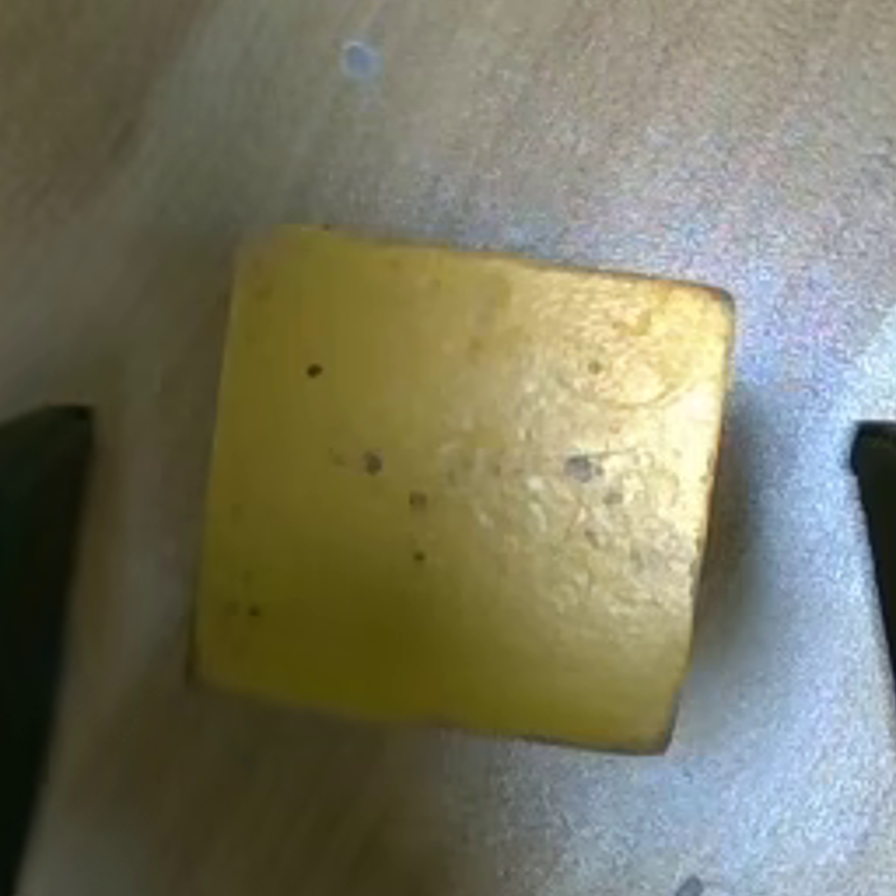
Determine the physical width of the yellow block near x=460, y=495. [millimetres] Best guess: 38 mm.
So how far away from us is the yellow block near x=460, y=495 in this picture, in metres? Somewhere near 0.104 m.
